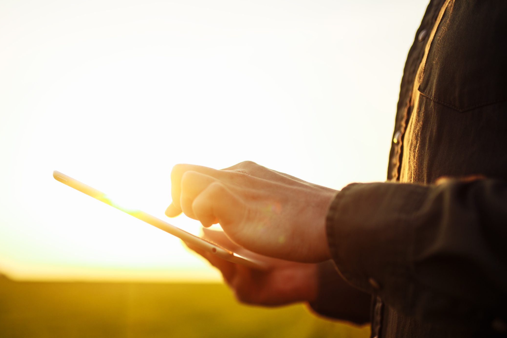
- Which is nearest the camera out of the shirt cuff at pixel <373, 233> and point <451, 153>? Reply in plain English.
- The shirt cuff at pixel <373, 233> sits closer.
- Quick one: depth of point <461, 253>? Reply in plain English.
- Approximately 338 millimeters.
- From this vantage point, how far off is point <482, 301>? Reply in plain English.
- Around 343 millimeters.
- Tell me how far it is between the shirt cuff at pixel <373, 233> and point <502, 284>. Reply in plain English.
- Straight line: 99 millimeters.
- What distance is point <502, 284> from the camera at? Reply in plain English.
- About 333 millimeters.
